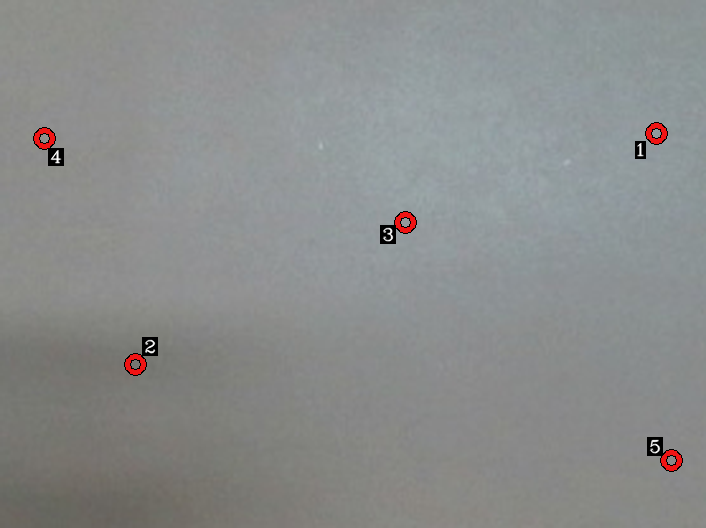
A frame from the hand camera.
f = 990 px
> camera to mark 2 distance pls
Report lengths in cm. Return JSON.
{"answer_cm": 55.6}
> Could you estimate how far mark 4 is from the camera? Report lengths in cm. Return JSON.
{"answer_cm": 55.0}
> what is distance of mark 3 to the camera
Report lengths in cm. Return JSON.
{"answer_cm": 56.4}
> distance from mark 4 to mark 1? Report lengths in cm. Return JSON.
{"answer_cm": 33.9}
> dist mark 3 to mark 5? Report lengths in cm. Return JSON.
{"answer_cm": 20.9}
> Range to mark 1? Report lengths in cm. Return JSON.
{"answer_cm": 57.1}
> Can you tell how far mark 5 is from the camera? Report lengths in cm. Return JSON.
{"answer_cm": 57.9}
